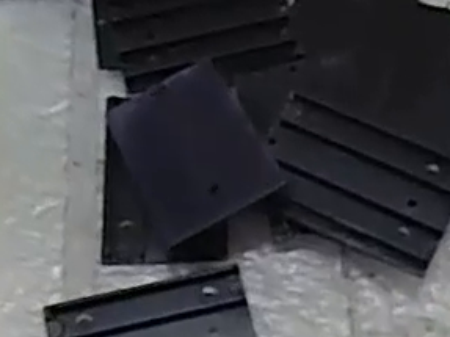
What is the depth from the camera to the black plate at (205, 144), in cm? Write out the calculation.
Edges: (152, 85), (224, 219)
Actual size parallel to the image plane ≈ 4.3 cm
Apparent size = √((224 - 152)² + (219 - 85)²) = 152 px
Focal length ≈ 990 px
Depth = focal length · actual size / apparent size = 990 · 4.3 / 152 = 28.0 cm
